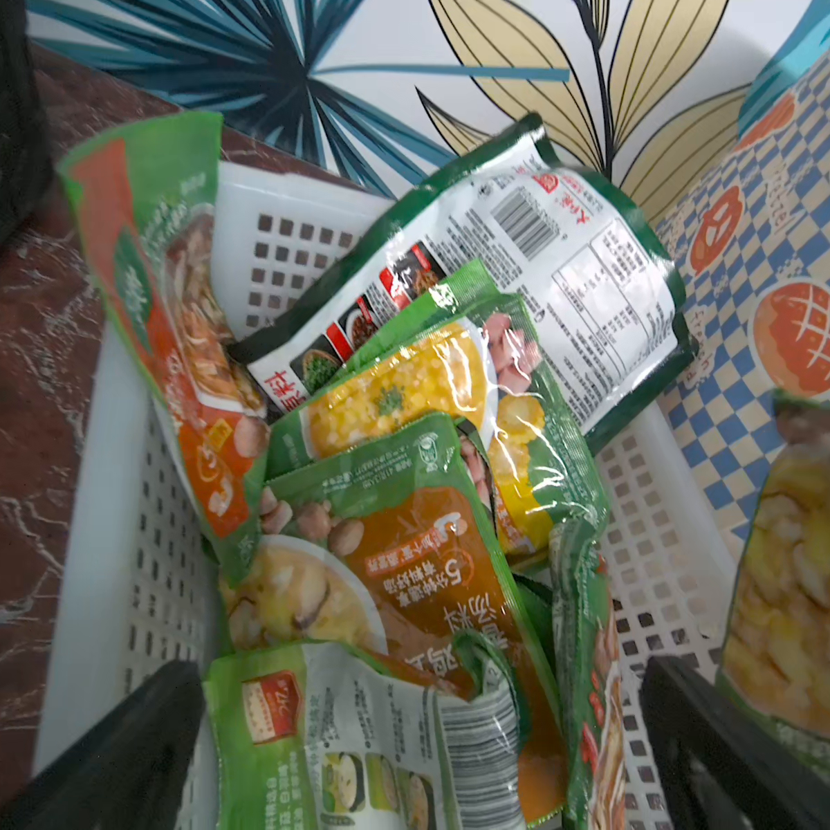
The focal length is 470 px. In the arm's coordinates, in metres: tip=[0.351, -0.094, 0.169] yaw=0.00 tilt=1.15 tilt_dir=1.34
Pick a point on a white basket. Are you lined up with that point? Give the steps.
White basket: at (138, 606)
Going straight down, the gripper lands at: (290, 722)
Error right in the image ~ -0.059 m
Error up in the image ~ 0.022 m
Image right, in the arm's axes = (cos(yaw), sin(yaw)) = (cos(0.00), sin(0.00)) = (1.000, 0.000)
Image up, in the arm's axes = (-sin(yaw), cos(yaw)) = (0.000, 1.000)
Move = error right * image right + error up * image up = -0.059 * (1.000, 0.000) + 0.022 * (0.000, 1.000) = (-0.059, 0.022) m
Goal = tip + move = (0.351, -0.094) + (-0.059, 0.022) = (0.292, -0.072) m
Length of the move = sqrt((-0.059)**2 + 0.022**2) = 0.063 m
Lined up (within 0.02 m)? 0.063 >= 0.02, so no
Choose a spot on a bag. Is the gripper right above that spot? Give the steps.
Bag: at (138, 177)
Going straight down, the gripper lands at: (290, 722)
Error right in the image ~ -0.094 m
Error up in the image ~ 0.135 m
Image right, in the arm's axes = (cos(yaw), sin(yaw)) = (cos(0.00), sin(0.00)) = (1.000, 0.000)
Image up, in the arm's axes = (-sin(yaw), cos(yaw)) = (0.000, 1.000)
Move = error right * image right + error up * image up = -0.094 * (1.000, 0.000) + 0.135 * (0.000, 1.000) = (-0.094, 0.135) m
Goal = tip + move = (0.351, -0.094) + (-0.094, 0.135) = (0.257, 0.041) m
Length of the move = sqrt((-0.094)**2 + 0.135**2) = 0.165 m
Lined up (within 0.02 m)? 0.165 >= 0.02, so no
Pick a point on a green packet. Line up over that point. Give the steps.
Green packet: at (562, 237)
Going straight down, the gripper lands at: (290, 722)
Error right in the image ~ 0.078 m
Error up in the image ~ 0.186 m
Image right, in the arm's axes = (cos(yaw), sin(yaw)) = (cos(0.00), sin(0.00)) = (1.000, 0.000)
Image up, in the arm's axes = (-sin(yaw), cos(yaw)) = (0.000, 1.000)
Move = error right * image right + error up * image up = 0.078 * (1.000, 0.000) + 0.186 * (0.000, 1.000) = (0.078, 0.186) m
Goal = tip + move = (0.351, -0.094) + (0.078, 0.186) = (0.429, 0.092) m
Length of the move = sqrt(0.078**2 + 0.186**2) = 0.202 m
Lined up to begin with (within 0.02 m)? 0.202 >= 0.02, so no
